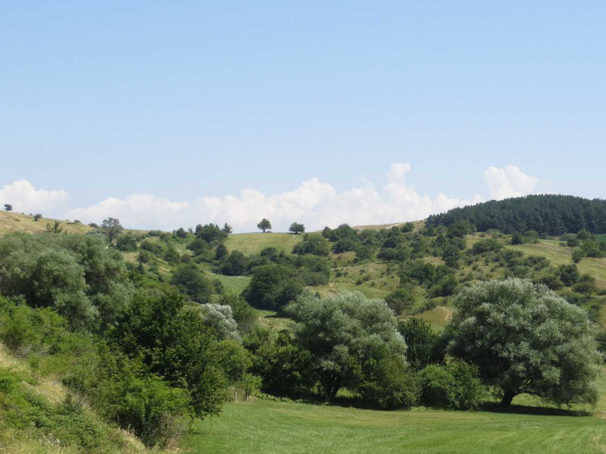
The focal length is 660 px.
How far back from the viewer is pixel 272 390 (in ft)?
185

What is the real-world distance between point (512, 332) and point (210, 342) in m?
34.8

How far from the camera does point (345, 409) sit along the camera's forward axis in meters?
51.7

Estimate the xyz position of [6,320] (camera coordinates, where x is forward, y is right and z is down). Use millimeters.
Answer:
(30281, -13551, 4327)

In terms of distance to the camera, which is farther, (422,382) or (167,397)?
(422,382)

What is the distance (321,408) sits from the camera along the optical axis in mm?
50441

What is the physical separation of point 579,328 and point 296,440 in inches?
1306

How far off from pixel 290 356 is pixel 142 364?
31537mm

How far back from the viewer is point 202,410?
26.3 meters

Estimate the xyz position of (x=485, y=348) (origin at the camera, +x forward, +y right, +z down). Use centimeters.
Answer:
(5591, 1569, 1050)

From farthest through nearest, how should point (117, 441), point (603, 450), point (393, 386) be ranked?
point (393, 386), point (603, 450), point (117, 441)

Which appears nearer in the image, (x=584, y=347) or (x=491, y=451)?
(x=491, y=451)

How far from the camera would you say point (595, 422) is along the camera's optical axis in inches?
1716

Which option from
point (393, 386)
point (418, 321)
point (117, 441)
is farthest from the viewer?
point (418, 321)

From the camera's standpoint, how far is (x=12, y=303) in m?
38.2

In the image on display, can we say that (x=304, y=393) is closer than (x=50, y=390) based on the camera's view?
No

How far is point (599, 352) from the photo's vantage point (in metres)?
52.6

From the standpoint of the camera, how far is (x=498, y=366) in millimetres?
55383

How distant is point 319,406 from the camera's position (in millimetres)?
52149

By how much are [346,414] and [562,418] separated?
15.9m

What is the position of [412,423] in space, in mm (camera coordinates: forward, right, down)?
(43424, 7339, 13160)

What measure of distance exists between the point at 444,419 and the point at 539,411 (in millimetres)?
12959

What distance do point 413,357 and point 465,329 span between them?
19.9 ft
